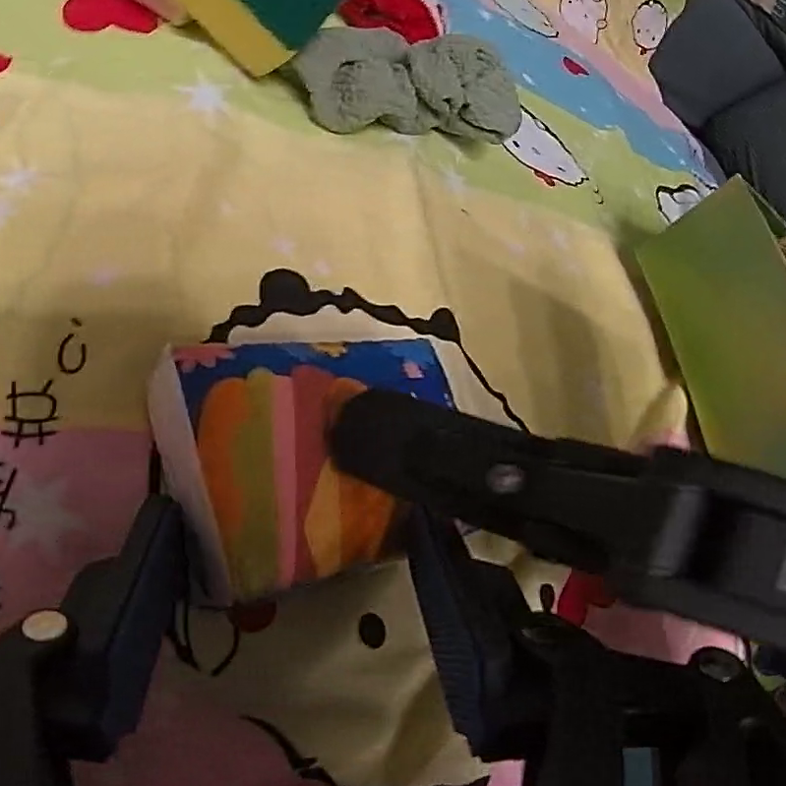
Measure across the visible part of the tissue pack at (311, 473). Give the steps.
Real span ~ 4.9 cm
Edges: (295, 341), (325, 578)
Apparent span = sqrt((325 - 295)**2 + (578 - 341)**2) = 239 px
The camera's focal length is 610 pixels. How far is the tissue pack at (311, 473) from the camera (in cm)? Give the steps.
Depth = focal length * real span / apparent span = 610 * 4.9 / 239 = 12.5 cm
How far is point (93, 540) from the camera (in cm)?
11.7
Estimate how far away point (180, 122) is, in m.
0.188
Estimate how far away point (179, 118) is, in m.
0.189
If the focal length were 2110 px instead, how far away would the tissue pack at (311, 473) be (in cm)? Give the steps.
Depth = focal length * real span / apparent span = 2110 * 4.9 / 239 = 43.3 cm
